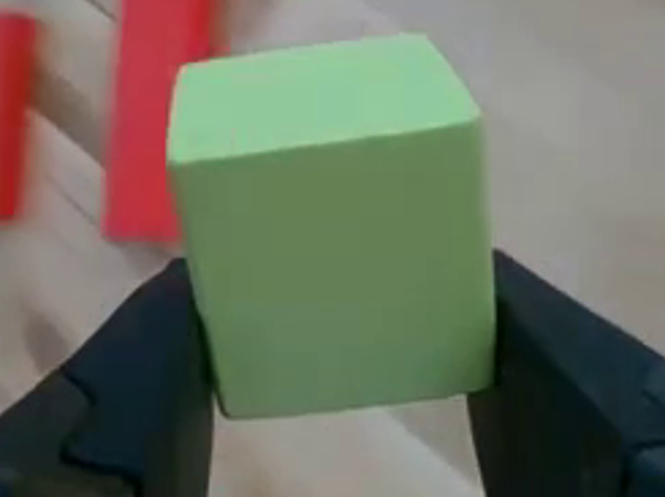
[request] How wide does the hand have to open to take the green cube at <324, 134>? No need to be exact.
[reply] 29 millimeters
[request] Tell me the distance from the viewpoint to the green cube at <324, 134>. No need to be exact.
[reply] 83 millimeters
